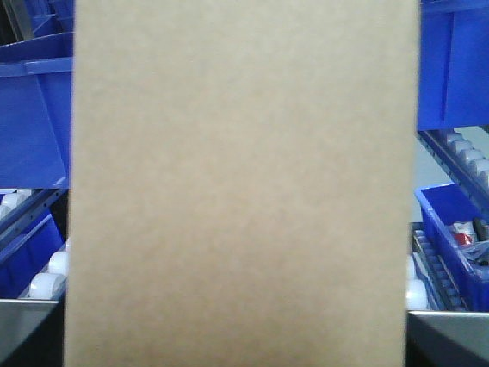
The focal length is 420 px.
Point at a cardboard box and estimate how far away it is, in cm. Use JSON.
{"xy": [239, 208], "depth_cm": 7.2}
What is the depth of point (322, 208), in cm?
7.1
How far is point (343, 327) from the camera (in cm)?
7.2
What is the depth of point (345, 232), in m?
0.07
